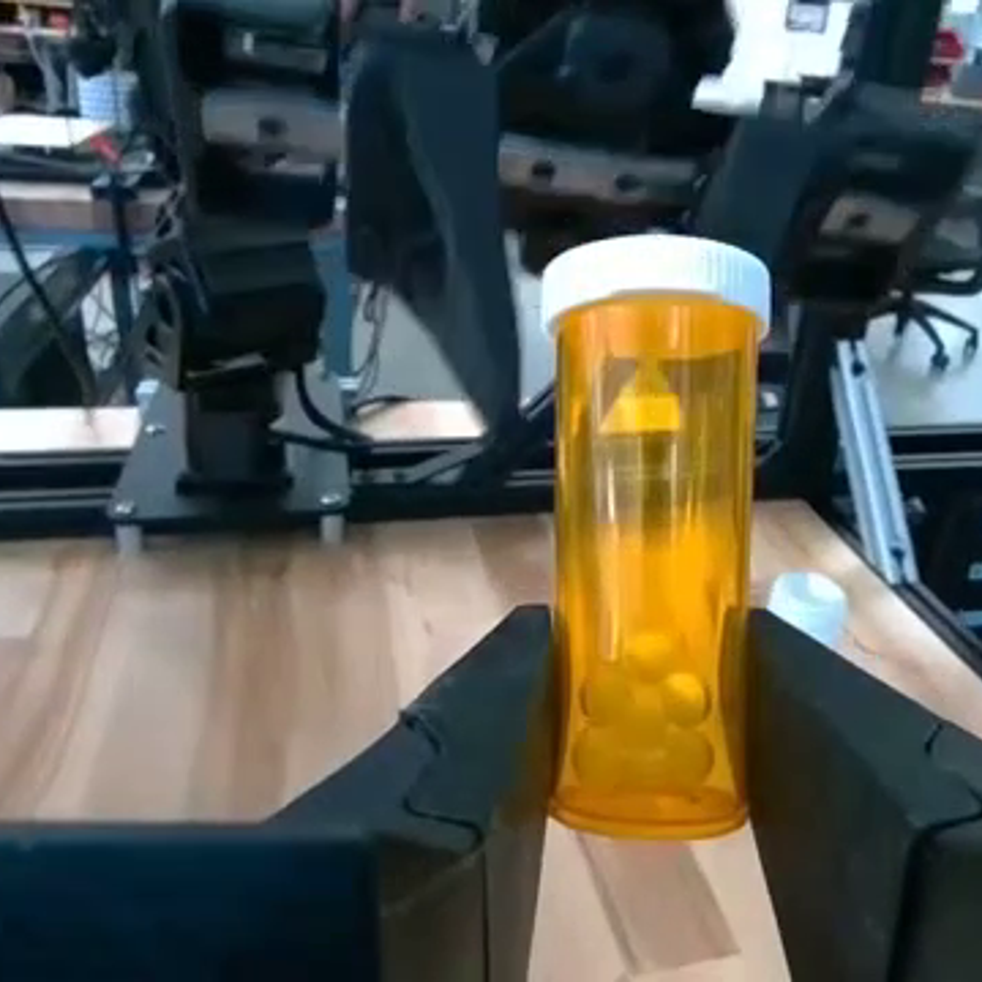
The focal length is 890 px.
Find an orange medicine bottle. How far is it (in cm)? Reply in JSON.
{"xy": [653, 298], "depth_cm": 9.4}
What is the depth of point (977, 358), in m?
3.64
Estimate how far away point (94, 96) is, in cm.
164.5
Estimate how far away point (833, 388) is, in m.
0.55
